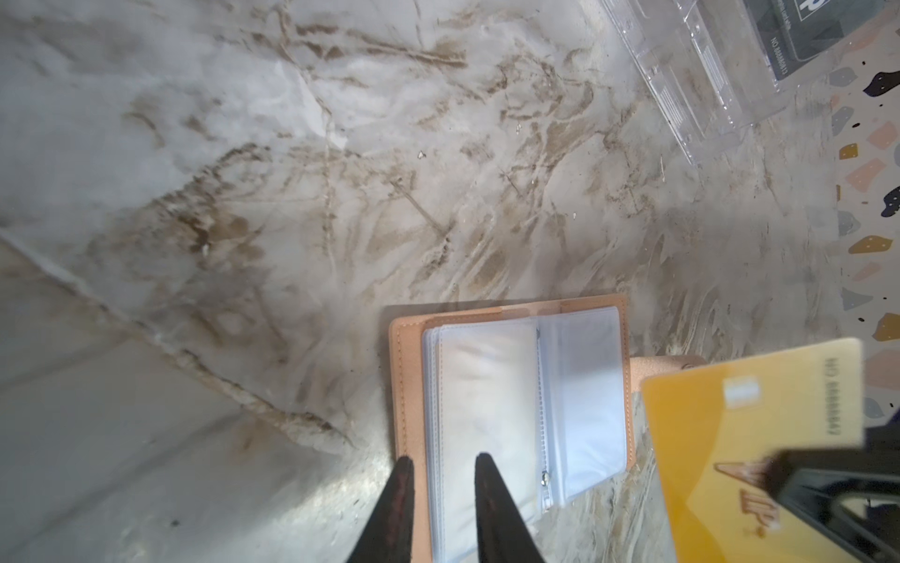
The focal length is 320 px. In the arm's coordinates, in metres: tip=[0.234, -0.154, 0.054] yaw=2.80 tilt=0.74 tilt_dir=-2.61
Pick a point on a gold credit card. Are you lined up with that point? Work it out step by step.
Gold credit card: at (730, 439)
Going straight down, the gripper lands at: (396, 432)
Offset right in the image ≈ 0.117 m
Offset up in the image ≈ -0.003 m
Image right, in the arm's axes = (cos(yaw), sin(yaw)) = (cos(2.80), sin(2.80)) = (-0.942, 0.335)
Image up, in the arm's axes = (-sin(yaw), cos(yaw)) = (-0.335, -0.942)
Move = offset right × image right + offset up × image up = 0.117 × (-0.942, 0.335) + (-0.003) × (-0.335, -0.942) = (-0.109, 0.042) m
Goal = tip + move = (0.234, -0.154) + (-0.109, 0.042) = (0.125, -0.112) m
Distance to move = √((-0.109)² + 0.042²) = 0.117 m
Lined up (within 0.02 m)? 0.117 ≥ 0.02, so no
